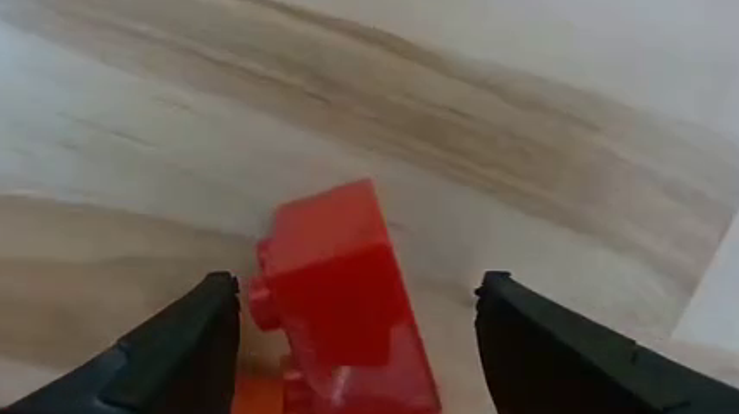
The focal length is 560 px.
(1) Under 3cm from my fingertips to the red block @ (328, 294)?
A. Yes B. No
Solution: A
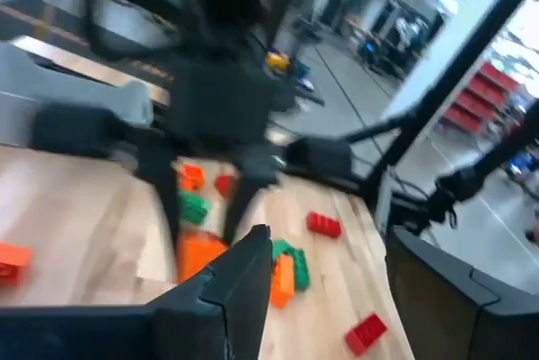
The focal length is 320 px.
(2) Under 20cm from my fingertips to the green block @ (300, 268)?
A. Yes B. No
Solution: B
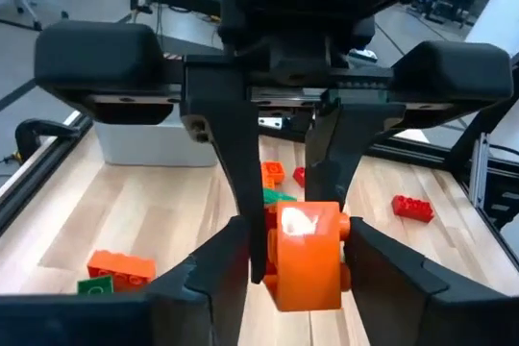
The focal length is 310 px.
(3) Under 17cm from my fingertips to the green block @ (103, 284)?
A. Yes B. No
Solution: B
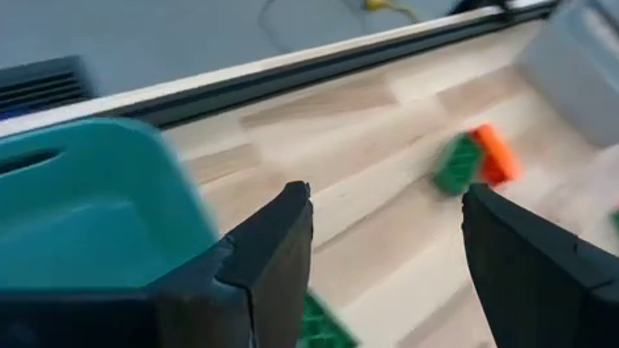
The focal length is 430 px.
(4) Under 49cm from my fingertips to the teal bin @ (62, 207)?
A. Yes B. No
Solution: A
